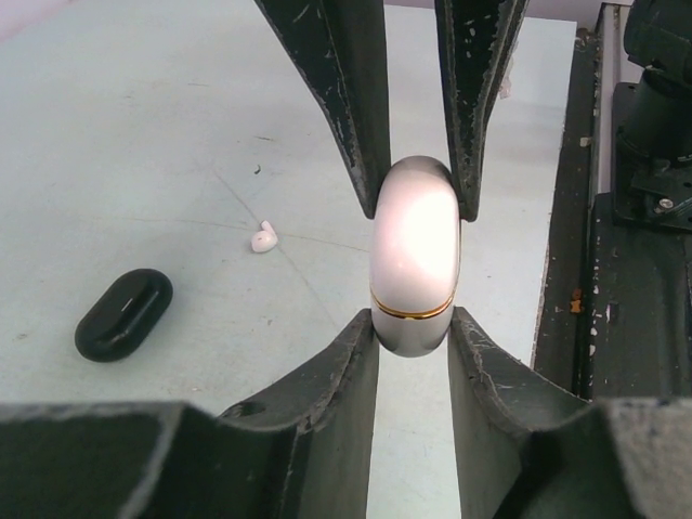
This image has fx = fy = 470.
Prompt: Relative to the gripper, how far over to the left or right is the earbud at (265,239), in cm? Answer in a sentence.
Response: Measured sideways from the fingers, the position of the earbud at (265,239) is 10.7 cm left.

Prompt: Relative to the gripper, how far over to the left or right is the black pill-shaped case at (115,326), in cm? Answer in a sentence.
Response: Measured sideways from the fingers, the position of the black pill-shaped case at (115,326) is 18.0 cm left.

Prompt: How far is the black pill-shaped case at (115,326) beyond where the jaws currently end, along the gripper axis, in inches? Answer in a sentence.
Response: To be level with the black pill-shaped case at (115,326), the gripper must still advance 2.6 in.

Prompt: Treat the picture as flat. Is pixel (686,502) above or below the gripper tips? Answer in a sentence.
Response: Pixel (686,502) appears below the gripper tips in the picture.

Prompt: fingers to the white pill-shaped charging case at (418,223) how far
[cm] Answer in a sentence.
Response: Measured at the fingertips, my distance to the white pill-shaped charging case at (418,223) is 4.4 cm.

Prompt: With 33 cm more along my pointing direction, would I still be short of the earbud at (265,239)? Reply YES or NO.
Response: NO

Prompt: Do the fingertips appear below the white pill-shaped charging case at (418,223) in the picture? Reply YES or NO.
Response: YES.

